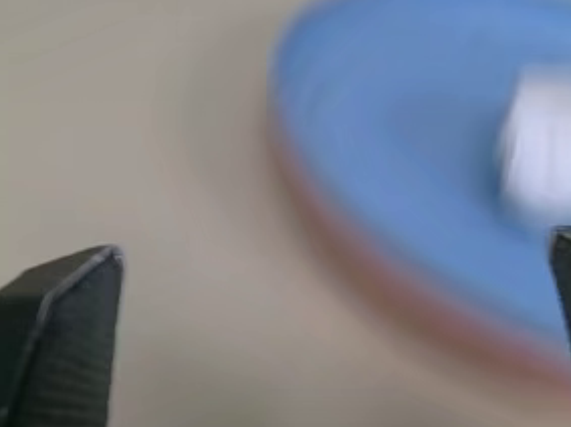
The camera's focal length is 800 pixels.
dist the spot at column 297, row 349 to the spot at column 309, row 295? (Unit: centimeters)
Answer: around 2.0 cm
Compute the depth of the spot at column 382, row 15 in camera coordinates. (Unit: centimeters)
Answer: around 28.6 cm
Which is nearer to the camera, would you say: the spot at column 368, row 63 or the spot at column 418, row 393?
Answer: the spot at column 418, row 393
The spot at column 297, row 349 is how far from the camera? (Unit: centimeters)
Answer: around 18.0 cm
